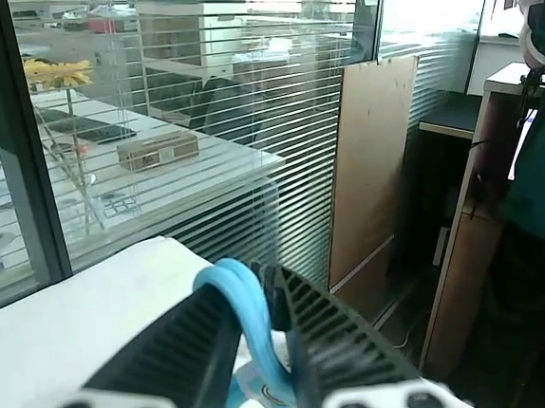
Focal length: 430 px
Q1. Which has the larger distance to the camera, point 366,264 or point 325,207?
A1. point 366,264

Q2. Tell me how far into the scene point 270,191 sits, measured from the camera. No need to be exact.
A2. 1.1 metres

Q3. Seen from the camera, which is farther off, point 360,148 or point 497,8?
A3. point 497,8

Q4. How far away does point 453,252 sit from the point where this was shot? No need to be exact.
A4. 1.3 metres

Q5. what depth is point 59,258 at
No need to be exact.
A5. 0.7 metres

